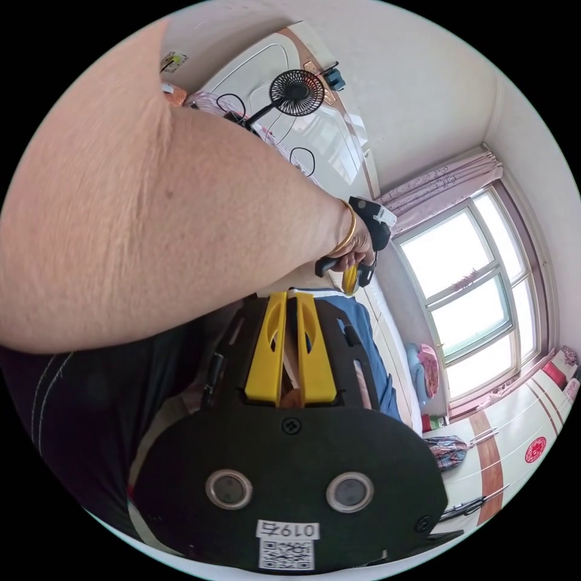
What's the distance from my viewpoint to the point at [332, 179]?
Around 69.0 inches
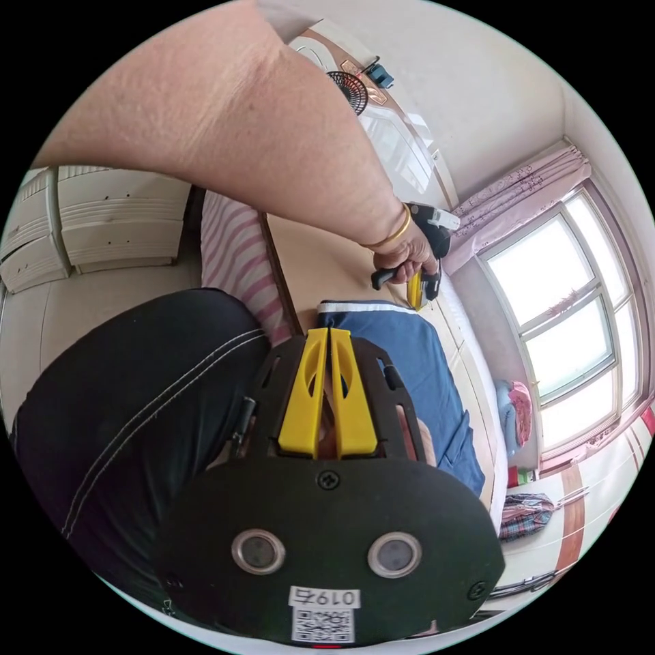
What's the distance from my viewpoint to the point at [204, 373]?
Around 7.0 inches
